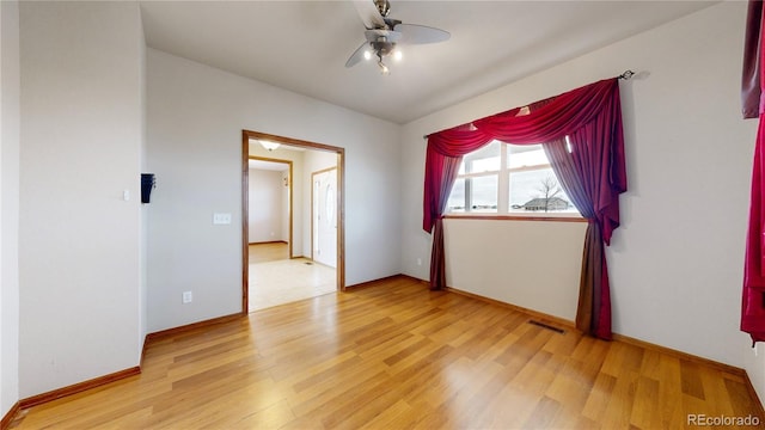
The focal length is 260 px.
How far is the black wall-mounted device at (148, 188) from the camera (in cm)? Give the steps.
Opposite edges: (148, 173), (148, 203)
True size ≈ 24.3 cm
Apparent size = 203 − 173 = 30 px
Distance from the camera = focal length × true size ÷ apparent size = 260 × 24.3 ÷ 30 = 210.6 cm
